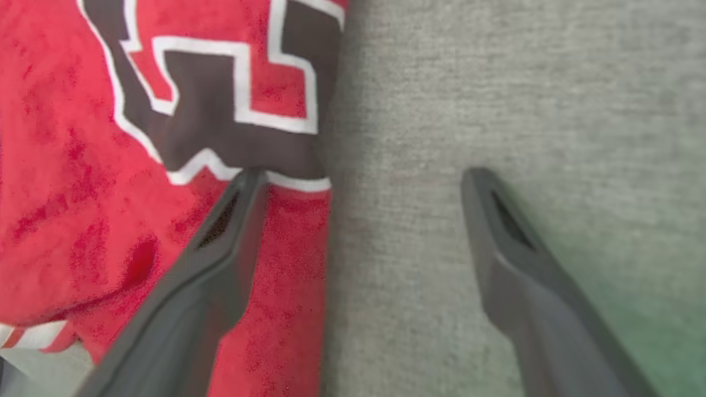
**Question:** Give the depth of the spot at pixel (609,213) relative to the camera. (Unit: millimetres) Digits only.
**Answer:** 85

**Question:** Along the viewing direction, how far away is the spot at pixel (333,365) (millimetres)? Digits only.
**Answer:** 123

**Question:** Is it the case that the spot at pixel (587,283) is closer to the camera than the spot at pixel (293,201)? (yes/no)
**Answer:** yes

